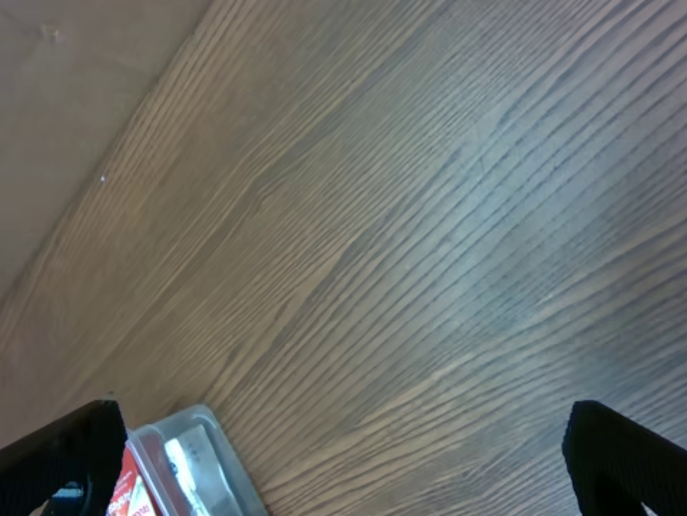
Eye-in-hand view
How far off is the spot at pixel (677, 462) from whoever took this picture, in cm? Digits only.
6.6

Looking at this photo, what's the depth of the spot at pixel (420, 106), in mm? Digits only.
344

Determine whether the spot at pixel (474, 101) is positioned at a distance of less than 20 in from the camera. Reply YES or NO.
YES

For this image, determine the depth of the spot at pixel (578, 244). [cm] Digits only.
30.7

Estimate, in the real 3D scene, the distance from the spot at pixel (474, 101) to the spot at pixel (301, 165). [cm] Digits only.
14.7

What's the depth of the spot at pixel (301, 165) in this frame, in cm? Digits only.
39.1

